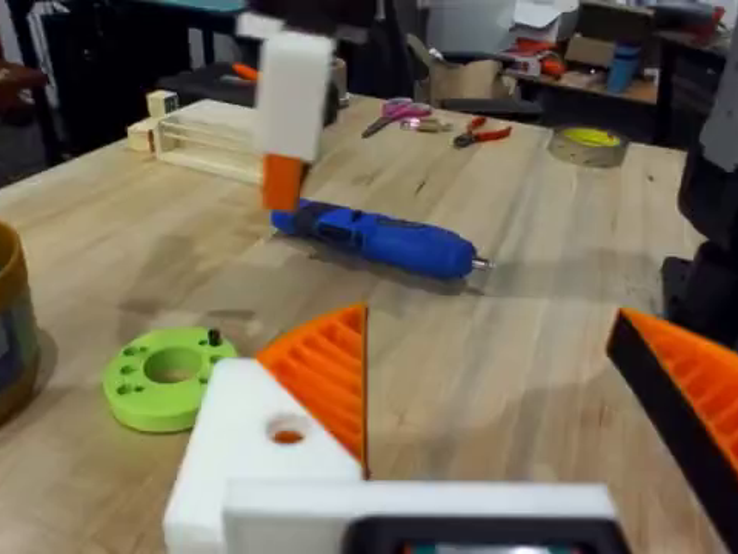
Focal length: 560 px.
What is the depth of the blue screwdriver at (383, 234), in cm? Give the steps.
True size ≈ 4.0 cm
Endpoints: (377, 260), (387, 218)
Apparent size = √((387 − 377)² + (260 − 218)²) = 43 px
Depth = focal length × true size ÷ apparent size = 560 × 4.0 ÷ 43 = 52.1 cm
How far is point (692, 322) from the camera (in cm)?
44.9
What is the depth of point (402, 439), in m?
0.36
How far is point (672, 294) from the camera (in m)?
0.50
